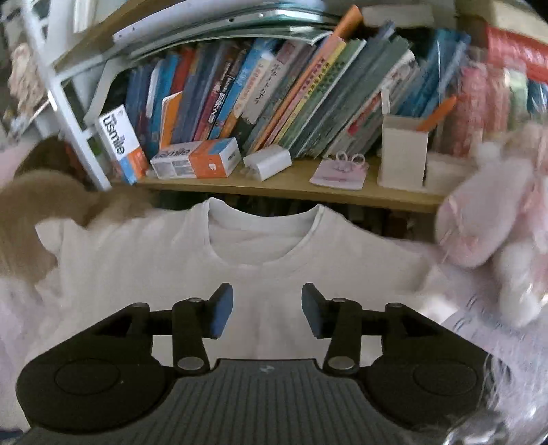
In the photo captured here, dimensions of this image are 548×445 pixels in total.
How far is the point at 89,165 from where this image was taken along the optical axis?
1.427 feet

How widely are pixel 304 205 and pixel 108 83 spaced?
0.405 meters

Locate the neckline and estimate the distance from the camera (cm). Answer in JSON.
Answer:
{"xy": [262, 236], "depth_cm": 29.3}

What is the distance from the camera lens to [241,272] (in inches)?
10.53

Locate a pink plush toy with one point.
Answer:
(490, 212)

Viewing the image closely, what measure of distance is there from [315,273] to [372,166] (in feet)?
0.525

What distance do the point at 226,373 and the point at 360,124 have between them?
307 mm

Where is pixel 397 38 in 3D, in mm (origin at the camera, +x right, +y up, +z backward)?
(146, 208, -193)

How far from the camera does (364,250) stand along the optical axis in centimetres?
25.2

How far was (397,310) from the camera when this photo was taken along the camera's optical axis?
0.078 metres

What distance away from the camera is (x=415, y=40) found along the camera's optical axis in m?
0.200

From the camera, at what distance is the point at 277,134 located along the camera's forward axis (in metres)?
0.340

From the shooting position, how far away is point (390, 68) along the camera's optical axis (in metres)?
0.219

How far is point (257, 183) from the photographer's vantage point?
333 millimetres

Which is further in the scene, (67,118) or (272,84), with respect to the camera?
(67,118)

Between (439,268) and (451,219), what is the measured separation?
53mm

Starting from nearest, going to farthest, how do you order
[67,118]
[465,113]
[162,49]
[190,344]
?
[190,344] < [465,113] < [162,49] < [67,118]

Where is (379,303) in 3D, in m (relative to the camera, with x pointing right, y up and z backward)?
(0.105, -0.069, -0.210)

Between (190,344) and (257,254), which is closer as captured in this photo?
(190,344)
